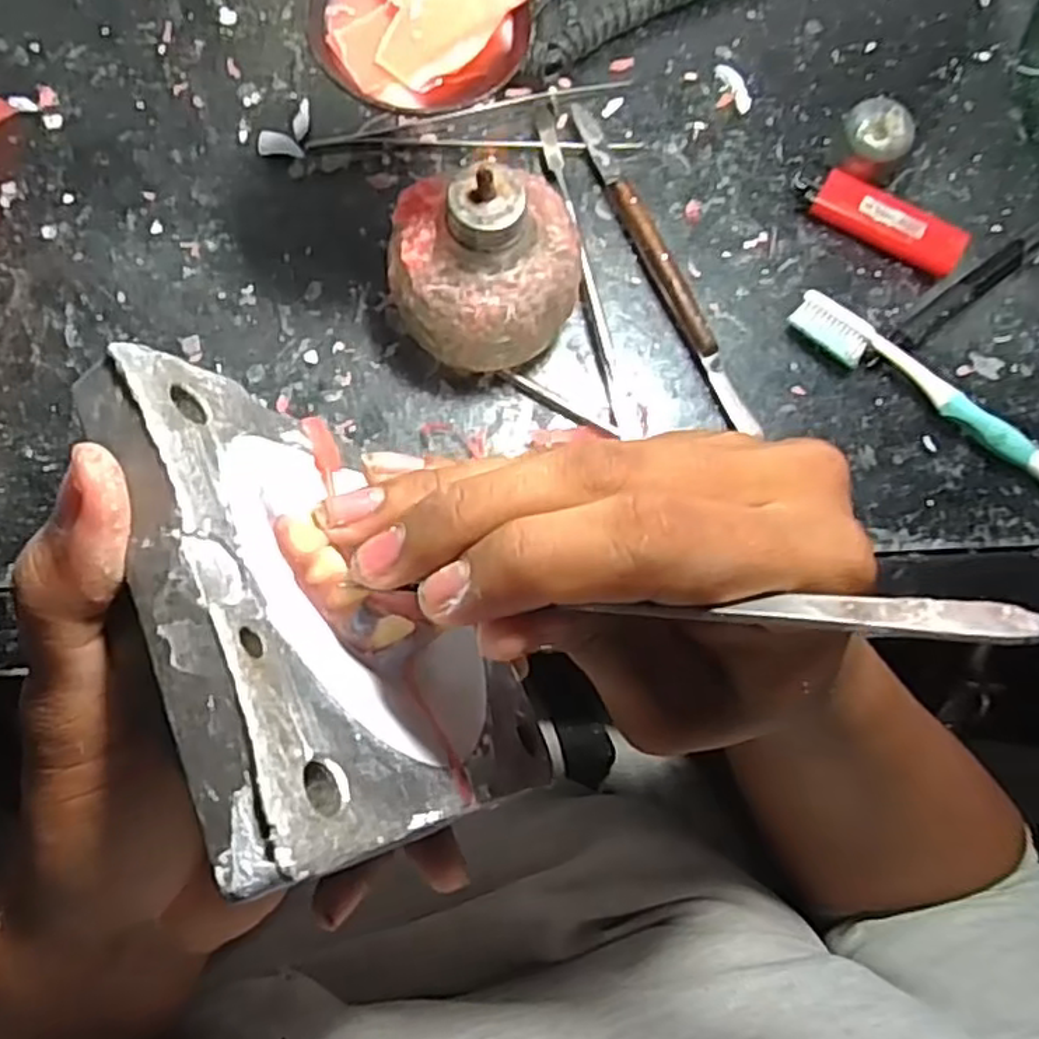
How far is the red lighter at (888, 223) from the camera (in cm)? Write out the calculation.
Opposite edges: (813, 188), (961, 262)
Physical span ≈ 7.4 cm
Apparent span = sqrt((961 - 813)^2 + (262 - 188)^2) = 165 px
Focal length ≈ 820 px
Depth = focal length * physical span / apparent span = 820 * 7.4 / 165 = 36.8 cm
